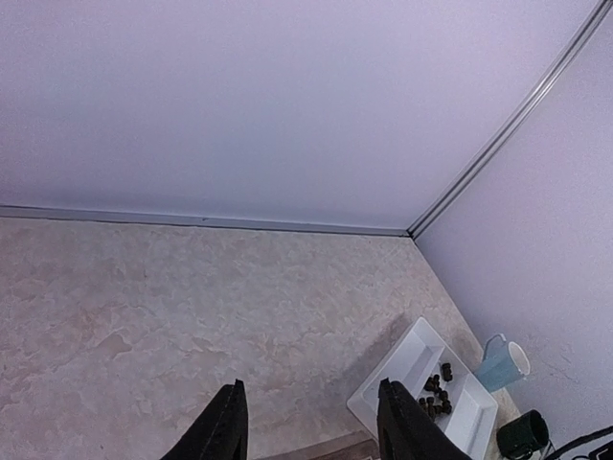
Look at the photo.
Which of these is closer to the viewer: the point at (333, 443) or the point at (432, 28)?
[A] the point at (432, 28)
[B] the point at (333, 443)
B
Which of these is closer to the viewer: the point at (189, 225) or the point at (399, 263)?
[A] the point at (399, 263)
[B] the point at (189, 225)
B
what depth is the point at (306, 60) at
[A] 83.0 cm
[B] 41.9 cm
B
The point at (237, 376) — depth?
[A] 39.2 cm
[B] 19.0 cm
A
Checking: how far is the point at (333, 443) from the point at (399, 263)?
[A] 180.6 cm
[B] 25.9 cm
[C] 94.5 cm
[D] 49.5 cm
D
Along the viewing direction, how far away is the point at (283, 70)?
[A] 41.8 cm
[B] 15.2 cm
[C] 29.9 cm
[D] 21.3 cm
A
